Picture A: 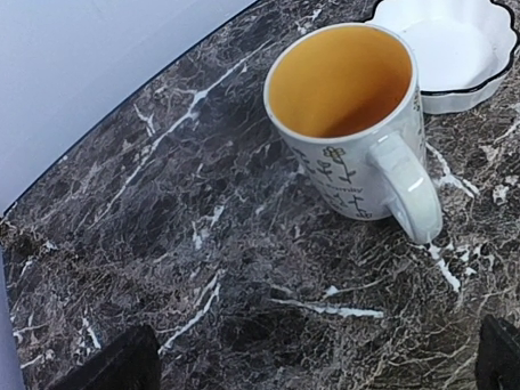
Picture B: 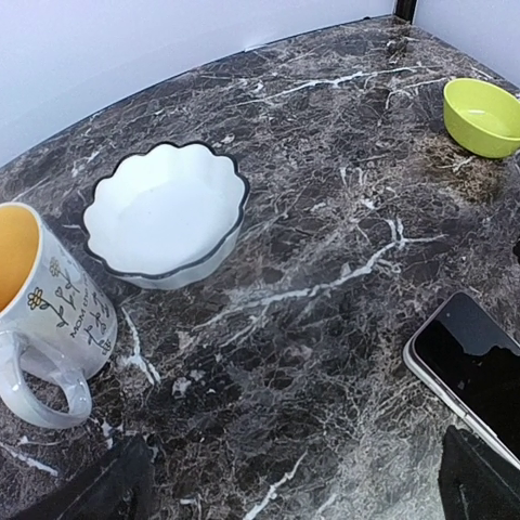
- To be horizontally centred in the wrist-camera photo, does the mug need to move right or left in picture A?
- left
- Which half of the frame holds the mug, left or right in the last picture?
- left
